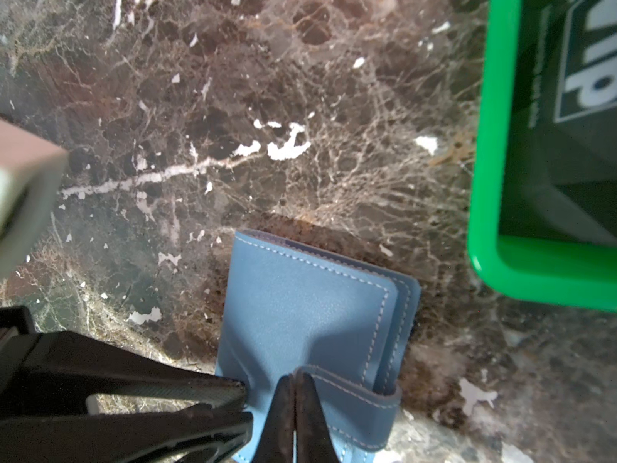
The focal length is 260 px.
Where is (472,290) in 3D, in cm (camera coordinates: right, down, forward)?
(5.9, 2.0, 9.6)

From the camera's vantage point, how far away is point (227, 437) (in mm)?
96

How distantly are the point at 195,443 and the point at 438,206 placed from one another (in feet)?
0.39

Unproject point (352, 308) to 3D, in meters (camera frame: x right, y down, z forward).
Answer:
(0.016, 0.026, 0.095)

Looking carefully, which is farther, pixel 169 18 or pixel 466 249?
pixel 169 18

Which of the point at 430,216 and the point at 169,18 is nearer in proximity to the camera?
the point at 430,216

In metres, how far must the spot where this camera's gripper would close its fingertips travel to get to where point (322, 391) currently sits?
0.01

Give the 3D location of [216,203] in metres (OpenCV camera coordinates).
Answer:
(-0.049, -0.013, 0.135)

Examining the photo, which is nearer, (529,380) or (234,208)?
(529,380)

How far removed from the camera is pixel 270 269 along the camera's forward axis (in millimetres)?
108

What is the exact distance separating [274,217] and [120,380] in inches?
3.34

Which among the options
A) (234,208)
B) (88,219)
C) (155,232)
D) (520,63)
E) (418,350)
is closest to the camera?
(520,63)

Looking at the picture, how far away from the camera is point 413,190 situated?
0.334 ft

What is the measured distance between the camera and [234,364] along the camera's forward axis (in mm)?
117

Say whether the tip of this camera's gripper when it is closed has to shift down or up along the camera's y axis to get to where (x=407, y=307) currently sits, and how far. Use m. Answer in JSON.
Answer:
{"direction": "up", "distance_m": 0.028}

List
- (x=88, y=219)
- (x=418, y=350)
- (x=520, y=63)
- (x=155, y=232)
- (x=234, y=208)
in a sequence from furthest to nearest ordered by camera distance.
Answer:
(x=88, y=219) → (x=155, y=232) → (x=234, y=208) → (x=418, y=350) → (x=520, y=63)

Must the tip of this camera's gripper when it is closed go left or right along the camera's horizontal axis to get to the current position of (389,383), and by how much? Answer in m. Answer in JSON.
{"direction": "right", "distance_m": 0.037}

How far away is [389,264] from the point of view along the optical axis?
0.348 feet

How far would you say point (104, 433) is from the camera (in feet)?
0.24

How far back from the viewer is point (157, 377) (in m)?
0.10

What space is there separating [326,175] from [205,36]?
3.76 inches

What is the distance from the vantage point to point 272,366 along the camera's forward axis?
0.359 feet

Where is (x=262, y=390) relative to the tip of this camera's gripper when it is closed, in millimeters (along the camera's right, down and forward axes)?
(-14, 13, 20)

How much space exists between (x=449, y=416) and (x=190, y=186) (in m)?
0.15

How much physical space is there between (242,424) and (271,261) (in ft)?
0.20

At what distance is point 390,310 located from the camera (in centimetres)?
9.0

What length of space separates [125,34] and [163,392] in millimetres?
188
